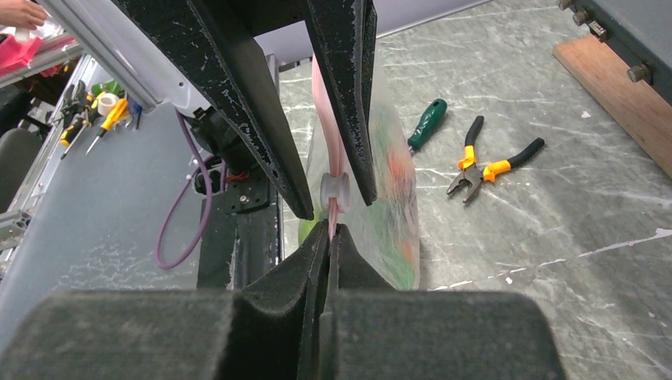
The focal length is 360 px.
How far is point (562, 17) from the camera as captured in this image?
1.888 ft

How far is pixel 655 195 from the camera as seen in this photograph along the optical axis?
378mm

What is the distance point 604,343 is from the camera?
32.0 centimetres

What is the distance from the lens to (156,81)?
2.474 ft

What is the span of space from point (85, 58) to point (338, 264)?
4.266 feet

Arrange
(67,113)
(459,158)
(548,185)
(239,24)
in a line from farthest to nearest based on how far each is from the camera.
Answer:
(67,113) → (459,158) → (548,185) → (239,24)

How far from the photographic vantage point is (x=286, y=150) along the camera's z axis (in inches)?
4.82

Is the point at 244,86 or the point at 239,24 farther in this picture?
the point at 239,24

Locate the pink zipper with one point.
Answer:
(325, 113)

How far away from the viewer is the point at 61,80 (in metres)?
1.140

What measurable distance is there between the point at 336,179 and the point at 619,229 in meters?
0.385

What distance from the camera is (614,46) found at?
0.246 m

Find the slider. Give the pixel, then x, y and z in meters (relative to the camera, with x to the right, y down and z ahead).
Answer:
(334, 192), at (-0.001, 0.001, 0.135)

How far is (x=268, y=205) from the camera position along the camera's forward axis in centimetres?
53.1

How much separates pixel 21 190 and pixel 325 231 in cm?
91.4

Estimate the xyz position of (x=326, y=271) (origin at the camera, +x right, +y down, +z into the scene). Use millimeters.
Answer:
(-3, 22, 96)

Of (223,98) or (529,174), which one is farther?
(529,174)

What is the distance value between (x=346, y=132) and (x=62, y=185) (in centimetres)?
82.4

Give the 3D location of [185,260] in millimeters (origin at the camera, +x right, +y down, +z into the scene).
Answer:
(-217, 101, 519)
